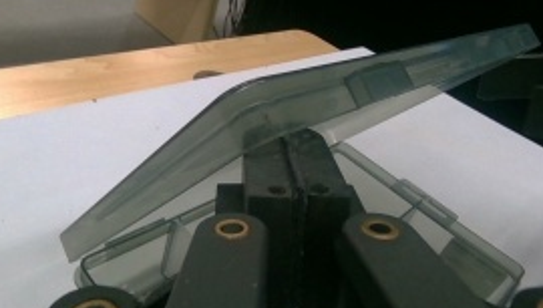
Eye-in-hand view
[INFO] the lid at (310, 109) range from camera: 99mm
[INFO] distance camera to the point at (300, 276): 81mm
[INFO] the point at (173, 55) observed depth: 480mm
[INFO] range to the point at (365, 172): 298mm
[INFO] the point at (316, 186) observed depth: 81mm
